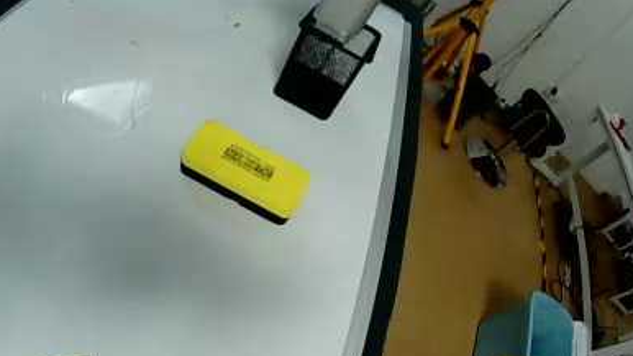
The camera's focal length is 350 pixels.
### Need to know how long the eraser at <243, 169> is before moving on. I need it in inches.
4.5 inches.

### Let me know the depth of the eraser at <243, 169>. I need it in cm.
29.2 centimeters.

